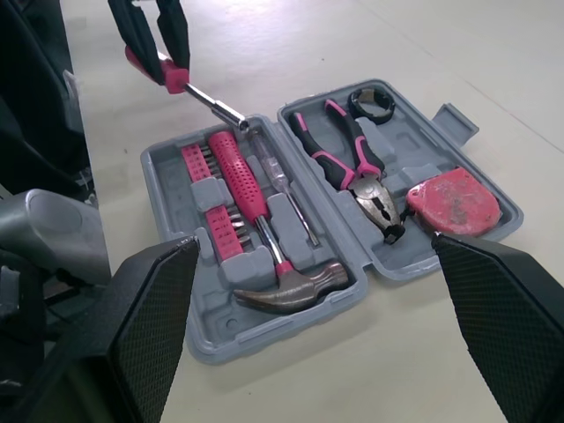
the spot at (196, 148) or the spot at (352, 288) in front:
spot at (352, 288)
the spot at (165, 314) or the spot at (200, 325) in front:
spot at (165, 314)
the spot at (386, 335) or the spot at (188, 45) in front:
spot at (386, 335)
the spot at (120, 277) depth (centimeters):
7.1
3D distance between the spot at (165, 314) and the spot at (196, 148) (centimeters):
25.5
